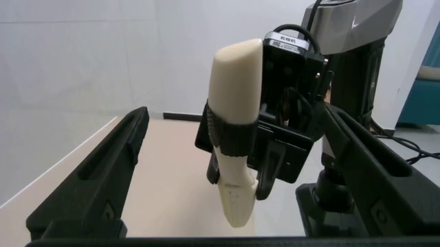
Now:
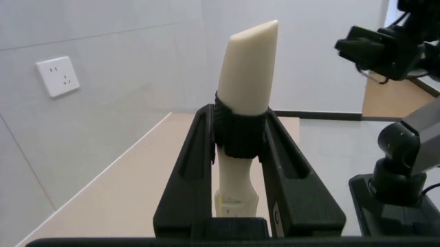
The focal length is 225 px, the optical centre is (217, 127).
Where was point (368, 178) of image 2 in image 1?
[312, 187]
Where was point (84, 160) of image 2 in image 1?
[1, 173]
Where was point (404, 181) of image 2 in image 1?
[342, 190]
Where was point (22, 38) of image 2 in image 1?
out of view
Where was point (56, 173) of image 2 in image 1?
out of view
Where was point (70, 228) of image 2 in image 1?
out of view
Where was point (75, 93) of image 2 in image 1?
out of view
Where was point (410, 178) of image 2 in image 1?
[347, 188]
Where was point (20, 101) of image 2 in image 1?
out of view
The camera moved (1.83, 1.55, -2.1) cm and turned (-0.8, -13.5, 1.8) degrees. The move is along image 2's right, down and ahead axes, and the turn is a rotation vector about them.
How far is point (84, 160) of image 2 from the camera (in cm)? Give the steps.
Same point in image 1: (1, 173)
Lens distortion: small
With the camera's turn undone = (1, 173) rotated by (0.8, 13.5, -1.8) degrees = (87, 167)
Shift in y = 167 − 160 = 7 px, too small to triangulate
Depth ≈ 60.9 cm
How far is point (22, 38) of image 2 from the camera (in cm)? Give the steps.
Same point in image 1: out of view, so can't triangulate
Depth ≈ 43.4 cm
